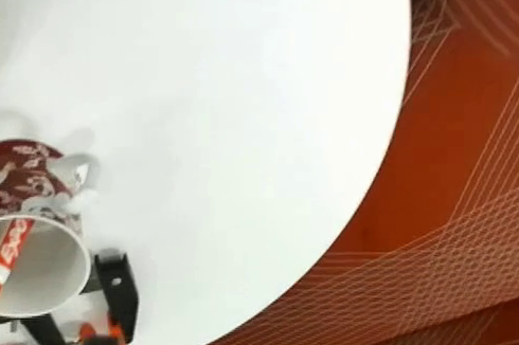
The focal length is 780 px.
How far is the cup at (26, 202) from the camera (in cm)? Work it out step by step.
Actual span ~ 12.7 cm
Endpoints: (17, 317), (32, 140)
Span in pixels = sqrt((32 - 17)**2 + (317 - 140)**2) = 178 px
Depth = focal length * actual span / span in pixels = 780 * 12.7 / 178 = 55.7 cm
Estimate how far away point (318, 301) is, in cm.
114.7
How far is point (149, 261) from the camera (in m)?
0.66
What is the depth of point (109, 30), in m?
0.51
